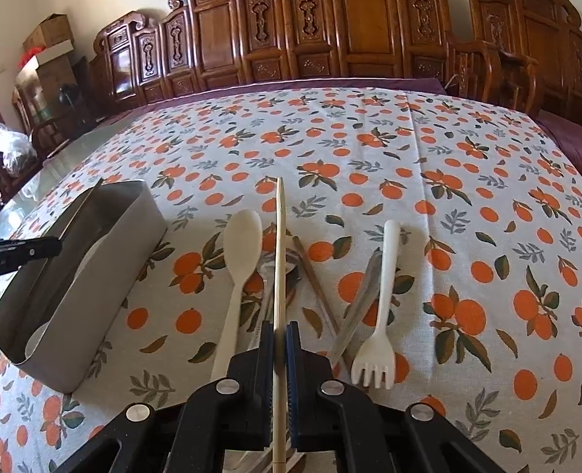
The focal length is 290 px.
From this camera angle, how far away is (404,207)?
9.83 inches

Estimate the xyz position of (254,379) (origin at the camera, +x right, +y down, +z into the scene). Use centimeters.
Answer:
(-1.1, 4.4, 8.0)

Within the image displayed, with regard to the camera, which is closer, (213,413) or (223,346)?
(213,413)

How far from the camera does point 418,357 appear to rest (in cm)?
15.0

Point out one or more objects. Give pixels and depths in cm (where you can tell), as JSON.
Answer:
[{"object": "white fork", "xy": [379, 318], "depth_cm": 17.2}, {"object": "brown chopstick", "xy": [313, 276], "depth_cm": 20.6}, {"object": "tray", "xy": [103, 272], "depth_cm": 19.2}, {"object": "cream spoon", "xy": [236, 267], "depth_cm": 21.9}, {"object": "cream chopstick", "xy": [279, 244]}]

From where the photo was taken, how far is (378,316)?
0.17 m

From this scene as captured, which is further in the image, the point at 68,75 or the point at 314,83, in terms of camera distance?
the point at 68,75

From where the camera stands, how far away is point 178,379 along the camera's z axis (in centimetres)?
15.9

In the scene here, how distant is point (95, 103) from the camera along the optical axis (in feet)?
4.98

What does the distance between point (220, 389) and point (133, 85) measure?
1.89m

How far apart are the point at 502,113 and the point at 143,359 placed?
2.255 ft

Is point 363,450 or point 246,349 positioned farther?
point 246,349

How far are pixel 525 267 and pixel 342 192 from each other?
187mm

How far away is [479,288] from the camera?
177mm

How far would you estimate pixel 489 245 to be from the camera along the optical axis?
203mm

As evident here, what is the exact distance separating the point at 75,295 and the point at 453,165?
0.39m

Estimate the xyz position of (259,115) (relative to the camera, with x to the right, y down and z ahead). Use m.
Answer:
(-0.054, -0.220, 0.486)

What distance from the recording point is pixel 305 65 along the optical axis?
1.10m
